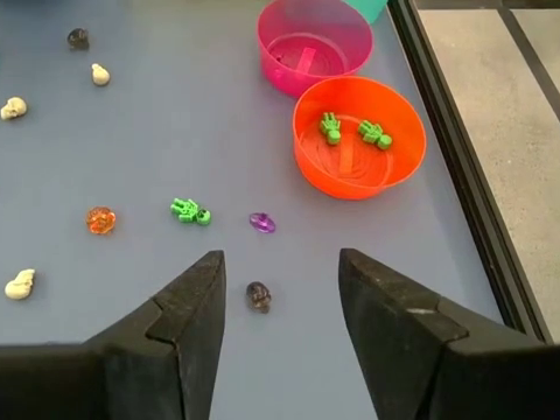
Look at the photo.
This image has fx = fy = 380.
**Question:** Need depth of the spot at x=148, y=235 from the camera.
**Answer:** 12.3 in

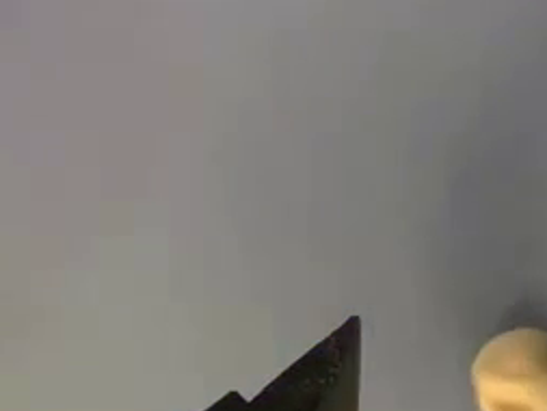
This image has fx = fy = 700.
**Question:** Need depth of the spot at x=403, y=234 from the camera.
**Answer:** 4.7 in

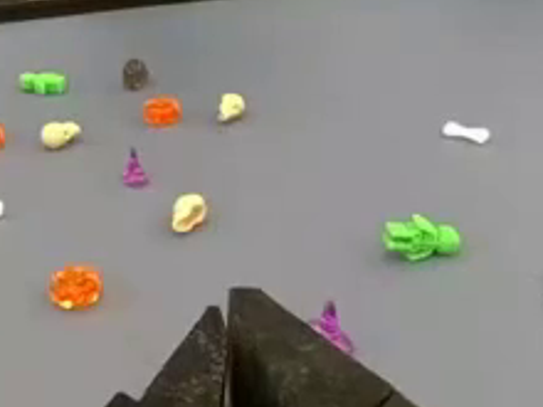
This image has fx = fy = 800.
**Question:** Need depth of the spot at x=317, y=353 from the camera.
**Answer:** 3.4 in

